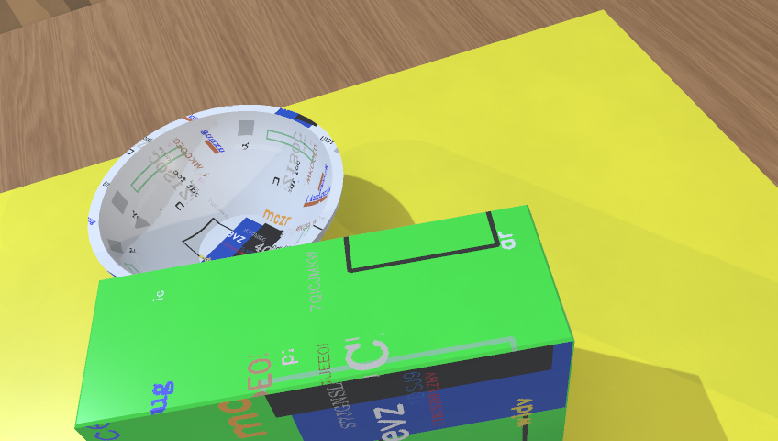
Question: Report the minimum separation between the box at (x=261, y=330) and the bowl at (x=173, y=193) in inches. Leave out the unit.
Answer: 0.6

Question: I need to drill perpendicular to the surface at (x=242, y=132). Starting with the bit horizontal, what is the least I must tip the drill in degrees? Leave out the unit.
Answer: 30

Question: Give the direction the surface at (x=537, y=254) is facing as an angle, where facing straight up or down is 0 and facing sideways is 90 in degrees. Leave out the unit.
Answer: 1

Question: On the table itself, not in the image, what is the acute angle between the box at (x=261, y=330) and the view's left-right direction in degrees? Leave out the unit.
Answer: 7

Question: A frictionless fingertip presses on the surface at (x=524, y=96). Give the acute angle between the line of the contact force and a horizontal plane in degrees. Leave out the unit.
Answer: 90

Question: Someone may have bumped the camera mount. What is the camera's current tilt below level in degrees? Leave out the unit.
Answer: 48

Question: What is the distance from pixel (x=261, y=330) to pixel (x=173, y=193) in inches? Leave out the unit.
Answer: 5.8

